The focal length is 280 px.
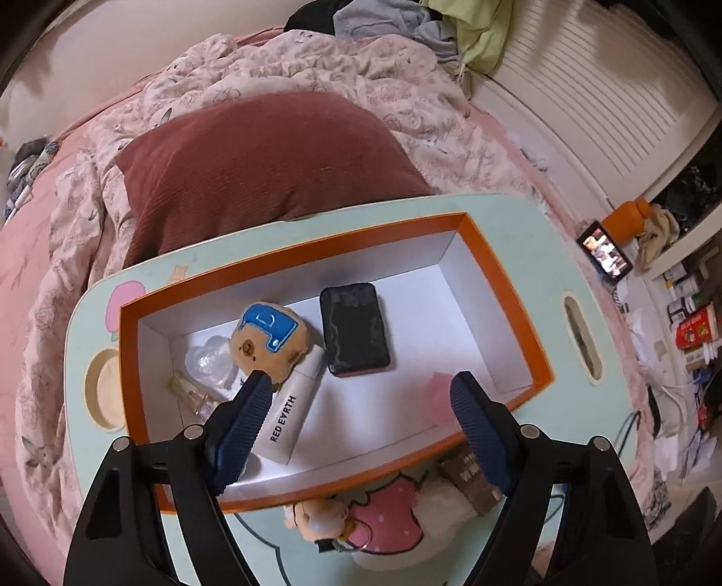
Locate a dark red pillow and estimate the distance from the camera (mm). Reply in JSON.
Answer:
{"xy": [261, 158], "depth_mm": 198}

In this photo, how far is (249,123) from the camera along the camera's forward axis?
19.5cm

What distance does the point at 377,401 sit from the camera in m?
0.181

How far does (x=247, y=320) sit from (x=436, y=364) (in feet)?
0.441

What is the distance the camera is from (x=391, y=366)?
19.1 centimetres

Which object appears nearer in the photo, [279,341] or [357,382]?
[279,341]

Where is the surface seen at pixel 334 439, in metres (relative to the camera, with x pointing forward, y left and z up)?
(0.167, 0.017, -0.091)

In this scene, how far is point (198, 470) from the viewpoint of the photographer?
52mm

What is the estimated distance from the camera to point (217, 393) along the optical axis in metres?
0.169

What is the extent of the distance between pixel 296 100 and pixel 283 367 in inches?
9.87

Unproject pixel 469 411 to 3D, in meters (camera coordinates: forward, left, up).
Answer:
(0.085, -0.038, -0.038)

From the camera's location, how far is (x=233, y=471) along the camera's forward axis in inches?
2.54

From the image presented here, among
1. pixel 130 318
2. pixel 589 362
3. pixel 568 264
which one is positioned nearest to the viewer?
pixel 130 318

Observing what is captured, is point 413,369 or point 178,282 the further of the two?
point 413,369

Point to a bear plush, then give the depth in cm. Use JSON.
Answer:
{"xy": [270, 341], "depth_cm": 15.9}

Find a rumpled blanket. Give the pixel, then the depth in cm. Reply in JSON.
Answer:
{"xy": [361, 67], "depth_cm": 47.5}

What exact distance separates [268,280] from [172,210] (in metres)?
0.128

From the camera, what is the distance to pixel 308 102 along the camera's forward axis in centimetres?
22.3

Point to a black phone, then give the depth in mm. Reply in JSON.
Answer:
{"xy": [354, 329], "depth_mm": 174}

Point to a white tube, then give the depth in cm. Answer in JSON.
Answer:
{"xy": [294, 410], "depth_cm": 16.3}

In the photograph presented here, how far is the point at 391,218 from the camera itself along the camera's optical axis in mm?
246

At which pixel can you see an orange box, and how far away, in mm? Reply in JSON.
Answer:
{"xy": [511, 289], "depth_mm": 151}

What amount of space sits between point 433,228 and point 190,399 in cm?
20.7
